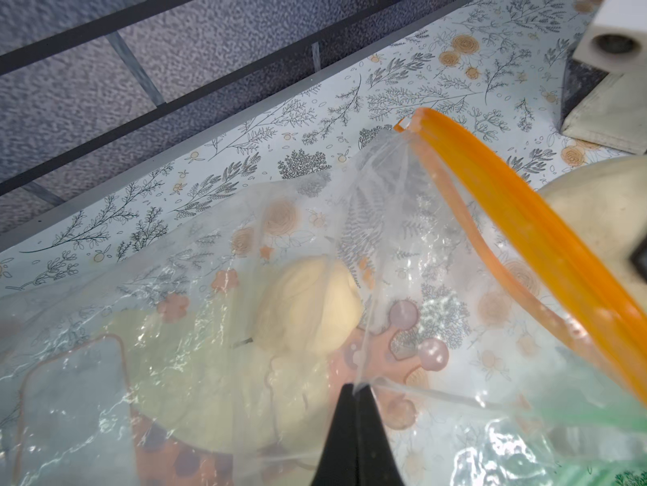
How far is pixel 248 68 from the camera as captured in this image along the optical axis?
34.9 cm

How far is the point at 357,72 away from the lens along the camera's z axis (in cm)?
36.9

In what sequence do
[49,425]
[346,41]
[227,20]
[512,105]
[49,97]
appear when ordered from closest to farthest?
[49,425] → [49,97] → [227,20] → [512,105] → [346,41]

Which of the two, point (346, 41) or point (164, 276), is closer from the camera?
point (164, 276)

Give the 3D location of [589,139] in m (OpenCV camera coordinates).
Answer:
(0.326, -0.119, 0.299)

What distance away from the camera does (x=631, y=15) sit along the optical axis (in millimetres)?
109

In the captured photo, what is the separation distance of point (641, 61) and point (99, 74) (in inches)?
16.00

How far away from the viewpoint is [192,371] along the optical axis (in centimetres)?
25.1

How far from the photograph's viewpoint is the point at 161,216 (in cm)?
30.8

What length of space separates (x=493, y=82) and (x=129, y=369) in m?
0.511

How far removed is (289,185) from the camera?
1.022 feet

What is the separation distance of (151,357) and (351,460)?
0.253 meters

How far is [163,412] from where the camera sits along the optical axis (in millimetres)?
242

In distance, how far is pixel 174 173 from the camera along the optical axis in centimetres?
32.7

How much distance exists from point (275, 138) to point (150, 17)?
0.472ft

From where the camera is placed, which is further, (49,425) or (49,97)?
(49,97)

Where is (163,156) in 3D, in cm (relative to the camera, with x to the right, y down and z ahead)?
(-18.9, -9.8, 35.0)
